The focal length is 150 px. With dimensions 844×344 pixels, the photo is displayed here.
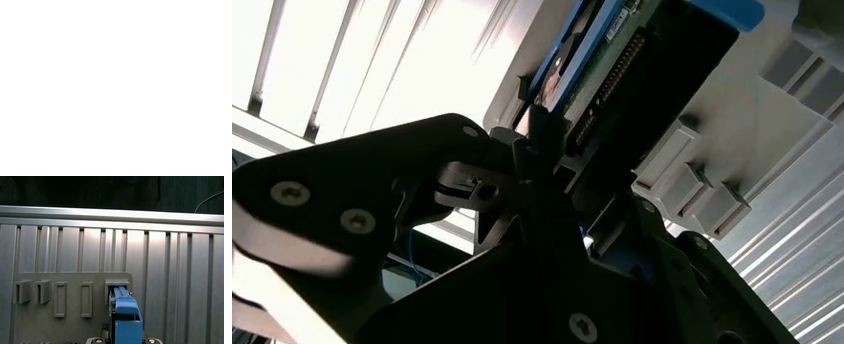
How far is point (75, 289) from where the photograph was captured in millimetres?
261

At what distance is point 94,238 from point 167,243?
0.135 meters

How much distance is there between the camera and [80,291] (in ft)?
0.857

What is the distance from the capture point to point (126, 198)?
1135 millimetres

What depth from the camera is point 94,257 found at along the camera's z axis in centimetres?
27.2

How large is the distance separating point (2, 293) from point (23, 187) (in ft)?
3.927

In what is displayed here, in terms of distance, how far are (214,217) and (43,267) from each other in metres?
0.327

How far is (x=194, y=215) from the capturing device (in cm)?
27.3

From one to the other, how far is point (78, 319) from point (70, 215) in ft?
0.626

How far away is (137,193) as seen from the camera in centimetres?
113.6

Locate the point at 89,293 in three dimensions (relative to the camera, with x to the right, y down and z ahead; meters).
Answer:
(-0.039, 0.057, 0.253)

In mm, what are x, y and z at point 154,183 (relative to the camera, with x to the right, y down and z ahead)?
(322, -589, 1141)

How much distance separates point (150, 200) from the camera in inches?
44.45

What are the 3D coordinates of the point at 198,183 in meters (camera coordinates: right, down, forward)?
(0.659, -0.584, 1.134)

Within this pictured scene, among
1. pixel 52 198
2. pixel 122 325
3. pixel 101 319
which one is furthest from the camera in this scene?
pixel 52 198

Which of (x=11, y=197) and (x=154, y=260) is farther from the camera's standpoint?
(x=11, y=197)

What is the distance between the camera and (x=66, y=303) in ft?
0.851

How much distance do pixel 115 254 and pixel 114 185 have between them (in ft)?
3.407

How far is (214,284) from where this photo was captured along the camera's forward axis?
0.266 meters

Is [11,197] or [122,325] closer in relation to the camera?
[122,325]

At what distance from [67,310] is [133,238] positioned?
17.6 centimetres

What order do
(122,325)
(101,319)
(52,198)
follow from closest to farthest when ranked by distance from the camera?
1. (122,325)
2. (101,319)
3. (52,198)

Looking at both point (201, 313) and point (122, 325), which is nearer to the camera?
point (122, 325)
